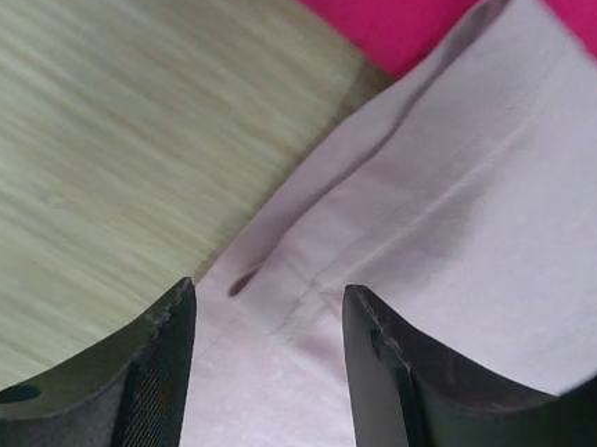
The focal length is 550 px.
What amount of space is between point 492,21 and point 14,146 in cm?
14.9

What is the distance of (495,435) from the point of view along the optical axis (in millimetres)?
51

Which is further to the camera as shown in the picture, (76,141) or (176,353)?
(76,141)

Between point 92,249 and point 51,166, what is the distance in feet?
0.103

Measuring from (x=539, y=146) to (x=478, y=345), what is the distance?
0.079m

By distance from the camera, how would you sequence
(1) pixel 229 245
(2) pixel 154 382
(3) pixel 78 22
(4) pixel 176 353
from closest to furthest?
(2) pixel 154 382
(4) pixel 176 353
(3) pixel 78 22
(1) pixel 229 245

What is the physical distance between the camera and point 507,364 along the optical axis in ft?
0.696

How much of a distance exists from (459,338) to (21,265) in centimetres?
16.2

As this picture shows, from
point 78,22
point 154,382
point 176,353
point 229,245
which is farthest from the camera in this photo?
point 229,245

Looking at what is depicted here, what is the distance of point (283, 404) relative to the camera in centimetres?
21.4

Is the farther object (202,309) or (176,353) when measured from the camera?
(202,309)

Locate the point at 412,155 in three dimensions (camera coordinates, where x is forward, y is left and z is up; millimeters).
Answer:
(178, -37, 22)

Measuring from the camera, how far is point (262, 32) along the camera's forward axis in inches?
6.45

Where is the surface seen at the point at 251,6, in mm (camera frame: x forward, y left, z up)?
(161, 14, 64)

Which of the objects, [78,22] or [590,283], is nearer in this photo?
[78,22]

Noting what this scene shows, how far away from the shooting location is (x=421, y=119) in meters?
0.169

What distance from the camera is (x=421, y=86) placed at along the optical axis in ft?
0.533

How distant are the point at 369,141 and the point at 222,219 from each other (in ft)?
0.182

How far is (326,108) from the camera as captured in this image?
17.3 cm

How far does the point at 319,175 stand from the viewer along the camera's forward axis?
18.0 cm

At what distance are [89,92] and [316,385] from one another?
13.4 cm

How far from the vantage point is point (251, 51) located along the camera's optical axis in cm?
16.6

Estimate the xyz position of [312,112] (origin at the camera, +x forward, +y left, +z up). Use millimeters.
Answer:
(174, -4, 35)
